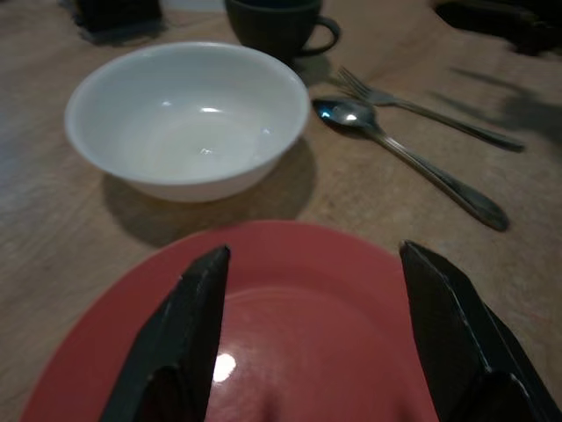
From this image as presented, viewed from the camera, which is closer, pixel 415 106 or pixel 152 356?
pixel 152 356

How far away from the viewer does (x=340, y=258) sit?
0.203m

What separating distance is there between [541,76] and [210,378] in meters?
0.467

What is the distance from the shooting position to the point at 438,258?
0.092m

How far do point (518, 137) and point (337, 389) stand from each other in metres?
0.279

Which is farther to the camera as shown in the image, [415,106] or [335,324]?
[415,106]

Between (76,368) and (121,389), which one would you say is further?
(76,368)

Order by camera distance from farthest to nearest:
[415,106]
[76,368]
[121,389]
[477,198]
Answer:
1. [415,106]
2. [477,198]
3. [76,368]
4. [121,389]

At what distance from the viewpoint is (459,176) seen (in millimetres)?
283

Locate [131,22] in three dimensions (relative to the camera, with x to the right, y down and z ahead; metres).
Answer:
(-0.171, -0.208, 0.397)

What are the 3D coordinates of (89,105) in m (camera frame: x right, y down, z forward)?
(-0.126, -0.067, 0.230)

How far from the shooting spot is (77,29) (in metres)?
0.412

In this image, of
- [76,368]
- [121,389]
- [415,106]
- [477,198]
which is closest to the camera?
[121,389]

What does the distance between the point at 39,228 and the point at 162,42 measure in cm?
26.3

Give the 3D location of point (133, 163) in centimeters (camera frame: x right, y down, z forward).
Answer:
(-10.3, -3.1, 24.4)

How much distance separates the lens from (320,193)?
26.2cm

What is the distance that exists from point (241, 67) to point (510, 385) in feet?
0.880

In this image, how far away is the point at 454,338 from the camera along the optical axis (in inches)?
2.91

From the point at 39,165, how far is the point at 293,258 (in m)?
0.207

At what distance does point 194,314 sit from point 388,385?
137 mm

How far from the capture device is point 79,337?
0.163 m

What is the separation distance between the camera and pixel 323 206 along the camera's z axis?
0.835 ft

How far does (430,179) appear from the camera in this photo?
0.903 ft
